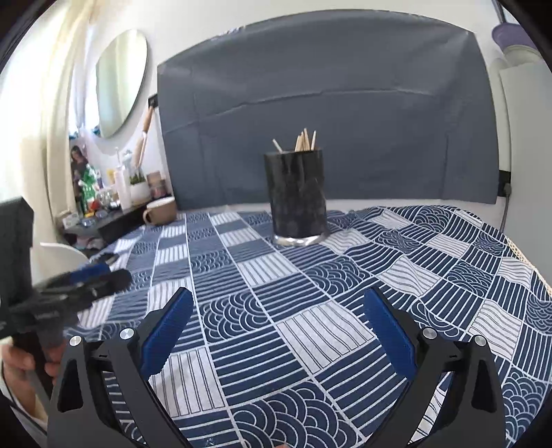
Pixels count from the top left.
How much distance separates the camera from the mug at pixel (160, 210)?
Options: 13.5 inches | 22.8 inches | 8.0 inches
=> 22.8 inches
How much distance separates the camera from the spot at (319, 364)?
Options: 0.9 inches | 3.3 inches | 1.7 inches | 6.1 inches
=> 6.1 inches
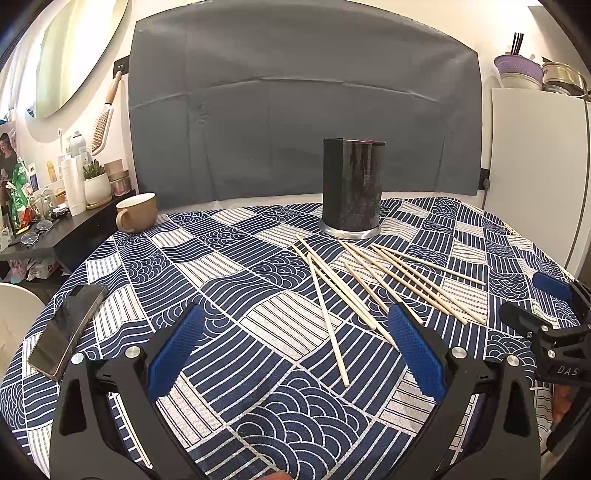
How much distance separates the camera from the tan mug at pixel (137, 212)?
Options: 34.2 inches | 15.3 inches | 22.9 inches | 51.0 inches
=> 15.3 inches
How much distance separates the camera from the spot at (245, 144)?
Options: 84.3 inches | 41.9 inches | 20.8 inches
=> 20.8 inches
